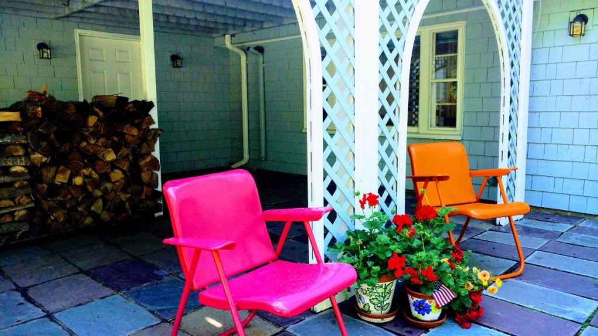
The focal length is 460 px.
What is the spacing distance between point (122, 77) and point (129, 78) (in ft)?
0.43

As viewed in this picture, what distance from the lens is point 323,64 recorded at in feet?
8.25

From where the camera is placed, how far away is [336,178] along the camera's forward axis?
2635 millimetres

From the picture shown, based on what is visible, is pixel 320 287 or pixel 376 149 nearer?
pixel 320 287

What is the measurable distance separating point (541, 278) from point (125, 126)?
370 cm

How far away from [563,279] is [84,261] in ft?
11.1

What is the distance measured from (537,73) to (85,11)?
5.38m

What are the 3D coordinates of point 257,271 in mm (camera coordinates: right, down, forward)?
(-196, 487, 2143)

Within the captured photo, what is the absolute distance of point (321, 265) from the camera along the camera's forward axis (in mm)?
2098

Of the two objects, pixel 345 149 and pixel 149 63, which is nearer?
pixel 345 149

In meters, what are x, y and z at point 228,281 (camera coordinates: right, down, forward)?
(-0.32, 0.52, 2.07)

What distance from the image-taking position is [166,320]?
2.47 metres

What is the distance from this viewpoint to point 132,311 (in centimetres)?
260

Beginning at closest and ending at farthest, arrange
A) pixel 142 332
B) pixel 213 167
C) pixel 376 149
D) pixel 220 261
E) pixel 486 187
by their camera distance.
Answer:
pixel 220 261
pixel 142 332
pixel 376 149
pixel 486 187
pixel 213 167

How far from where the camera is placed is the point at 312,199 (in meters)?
2.56

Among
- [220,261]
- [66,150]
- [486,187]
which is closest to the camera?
[220,261]

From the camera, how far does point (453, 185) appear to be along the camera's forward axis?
137 inches

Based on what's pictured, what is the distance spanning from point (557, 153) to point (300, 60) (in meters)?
3.76

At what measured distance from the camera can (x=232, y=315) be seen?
1693 mm

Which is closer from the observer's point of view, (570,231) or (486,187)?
(570,231)

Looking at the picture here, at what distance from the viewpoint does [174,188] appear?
6.39ft

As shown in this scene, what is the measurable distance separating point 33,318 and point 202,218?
1299 mm

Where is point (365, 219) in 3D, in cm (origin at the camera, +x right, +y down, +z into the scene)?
(39, 30, 268)
